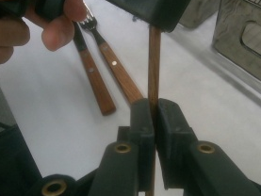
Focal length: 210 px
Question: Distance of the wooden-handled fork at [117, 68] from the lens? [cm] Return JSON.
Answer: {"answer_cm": 24.1}

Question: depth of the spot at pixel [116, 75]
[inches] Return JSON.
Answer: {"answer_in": 9.3}

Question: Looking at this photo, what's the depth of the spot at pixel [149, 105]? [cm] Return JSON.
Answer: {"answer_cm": 9.9}

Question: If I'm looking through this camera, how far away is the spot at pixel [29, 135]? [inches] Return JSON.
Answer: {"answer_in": 9.0}

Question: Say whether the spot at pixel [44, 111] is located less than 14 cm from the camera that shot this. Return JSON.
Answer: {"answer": false}

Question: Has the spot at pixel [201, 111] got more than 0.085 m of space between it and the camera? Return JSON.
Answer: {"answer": true}

